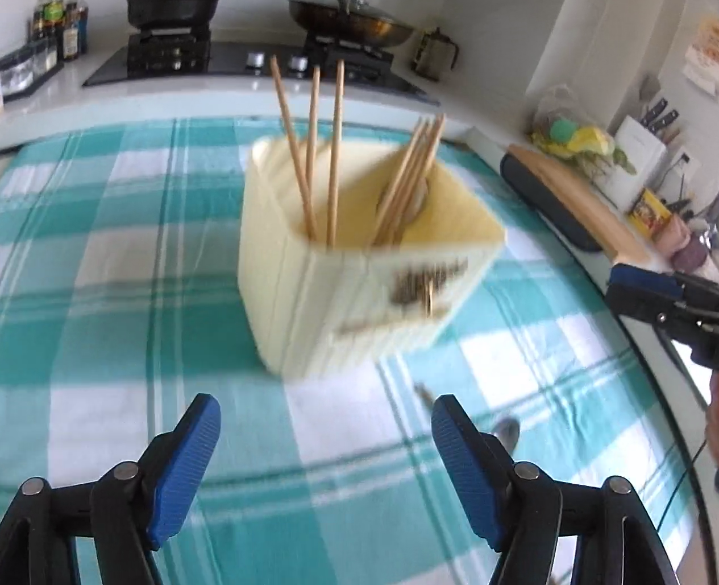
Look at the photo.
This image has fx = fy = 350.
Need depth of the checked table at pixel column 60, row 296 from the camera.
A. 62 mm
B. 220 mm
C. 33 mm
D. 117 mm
B. 220 mm
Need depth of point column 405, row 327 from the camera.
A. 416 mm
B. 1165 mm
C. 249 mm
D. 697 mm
C. 249 mm
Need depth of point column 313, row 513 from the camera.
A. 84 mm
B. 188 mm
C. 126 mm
B. 188 mm
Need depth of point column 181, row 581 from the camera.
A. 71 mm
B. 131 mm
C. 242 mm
B. 131 mm
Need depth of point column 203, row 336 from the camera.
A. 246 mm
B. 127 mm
A. 246 mm
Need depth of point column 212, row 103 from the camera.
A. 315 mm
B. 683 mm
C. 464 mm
C. 464 mm
